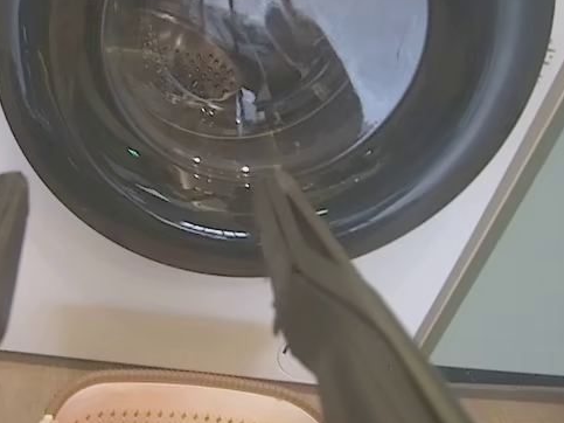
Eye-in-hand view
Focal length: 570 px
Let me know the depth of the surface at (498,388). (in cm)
97.1 cm
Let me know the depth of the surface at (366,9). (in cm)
53.1 cm
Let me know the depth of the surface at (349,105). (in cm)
58.9 cm
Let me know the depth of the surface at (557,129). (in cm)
66.0 cm
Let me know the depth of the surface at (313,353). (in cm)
8.7 cm
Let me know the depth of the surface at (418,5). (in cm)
53.0 cm
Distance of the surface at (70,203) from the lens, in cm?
54.7 cm
